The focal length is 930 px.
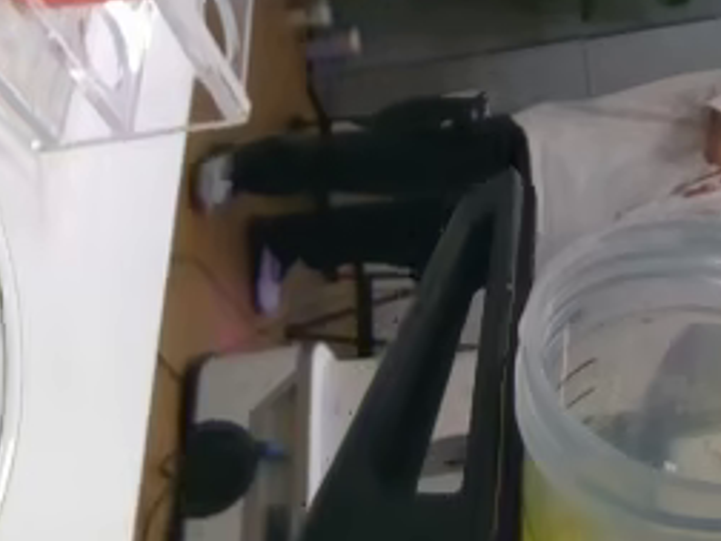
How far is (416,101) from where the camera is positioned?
268.0 cm

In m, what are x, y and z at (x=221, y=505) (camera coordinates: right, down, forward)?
(-0.259, 0.462, 1.944)

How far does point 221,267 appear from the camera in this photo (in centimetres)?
243.9

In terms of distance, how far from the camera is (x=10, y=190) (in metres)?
0.332

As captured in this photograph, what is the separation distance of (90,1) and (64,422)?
137 mm

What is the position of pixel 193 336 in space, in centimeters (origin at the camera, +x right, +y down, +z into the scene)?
(-35.6, 14.6, 221.3)

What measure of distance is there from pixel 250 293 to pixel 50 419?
2.257 meters

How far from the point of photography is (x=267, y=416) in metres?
2.040

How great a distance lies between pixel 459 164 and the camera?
7.502 feet

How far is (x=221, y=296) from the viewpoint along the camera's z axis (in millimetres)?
2412

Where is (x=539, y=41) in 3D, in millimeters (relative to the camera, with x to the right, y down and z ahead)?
(645, -827, 3289)

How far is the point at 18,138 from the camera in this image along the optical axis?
339 millimetres

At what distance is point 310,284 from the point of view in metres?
3.080

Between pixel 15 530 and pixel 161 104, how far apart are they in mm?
202

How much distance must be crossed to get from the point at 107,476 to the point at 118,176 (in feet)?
0.391

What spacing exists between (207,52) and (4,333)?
18.8 centimetres

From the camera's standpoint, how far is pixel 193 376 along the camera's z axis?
2.151 meters
